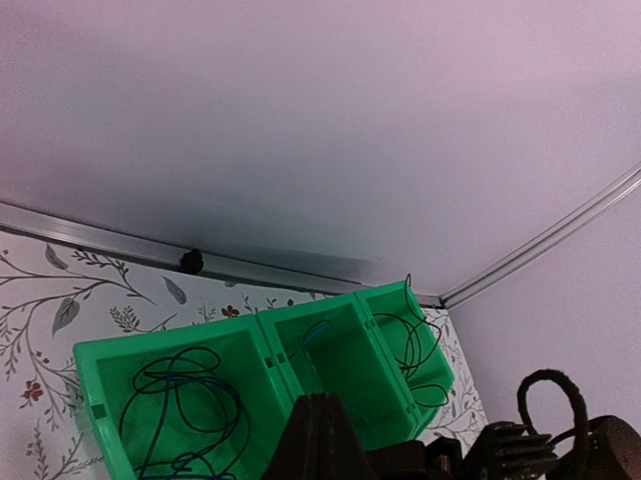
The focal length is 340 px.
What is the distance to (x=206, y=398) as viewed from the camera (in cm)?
23.5

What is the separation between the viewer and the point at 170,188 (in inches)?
10.20

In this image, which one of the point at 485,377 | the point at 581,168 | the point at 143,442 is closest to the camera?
the point at 143,442

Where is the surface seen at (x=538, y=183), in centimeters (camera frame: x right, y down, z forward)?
(30.3, -7.1, 39.7)

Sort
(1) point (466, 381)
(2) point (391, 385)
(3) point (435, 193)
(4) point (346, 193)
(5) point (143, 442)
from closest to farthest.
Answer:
(5) point (143, 442), (2) point (391, 385), (4) point (346, 193), (3) point (435, 193), (1) point (466, 381)

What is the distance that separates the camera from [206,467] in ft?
0.662

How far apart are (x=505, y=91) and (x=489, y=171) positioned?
4.58 inches

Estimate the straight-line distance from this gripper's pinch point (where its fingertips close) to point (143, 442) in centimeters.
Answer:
17.4

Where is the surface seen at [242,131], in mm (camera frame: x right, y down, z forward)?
(-53, -74, 232)

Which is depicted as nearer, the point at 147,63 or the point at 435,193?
the point at 147,63

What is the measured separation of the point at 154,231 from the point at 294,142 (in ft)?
0.518

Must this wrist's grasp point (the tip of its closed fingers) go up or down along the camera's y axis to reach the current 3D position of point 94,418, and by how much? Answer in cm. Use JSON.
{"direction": "down", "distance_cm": 3.2}

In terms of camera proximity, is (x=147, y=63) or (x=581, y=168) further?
(x=581, y=168)

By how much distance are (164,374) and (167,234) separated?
14.3 centimetres

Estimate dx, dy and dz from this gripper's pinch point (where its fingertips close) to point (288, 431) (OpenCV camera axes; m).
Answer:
(-0.007, -0.005, -0.022)

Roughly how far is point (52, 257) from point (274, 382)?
19.2cm

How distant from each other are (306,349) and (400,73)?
26.8 cm

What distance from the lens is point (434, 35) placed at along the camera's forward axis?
19.4 centimetres

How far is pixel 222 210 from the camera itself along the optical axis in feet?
0.981

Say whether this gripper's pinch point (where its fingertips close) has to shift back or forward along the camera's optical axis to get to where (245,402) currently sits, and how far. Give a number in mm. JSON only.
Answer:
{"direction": "forward", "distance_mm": 121}

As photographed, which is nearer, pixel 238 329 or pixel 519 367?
pixel 238 329

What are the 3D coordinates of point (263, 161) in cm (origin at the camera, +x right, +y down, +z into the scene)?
(-4.2, -5.8, 26.1)

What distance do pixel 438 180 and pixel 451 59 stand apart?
147 mm

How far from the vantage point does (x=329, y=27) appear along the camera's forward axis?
17.9 cm

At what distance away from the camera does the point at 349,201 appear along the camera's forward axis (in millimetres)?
333

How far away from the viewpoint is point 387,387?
281 mm

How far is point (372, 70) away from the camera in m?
0.212
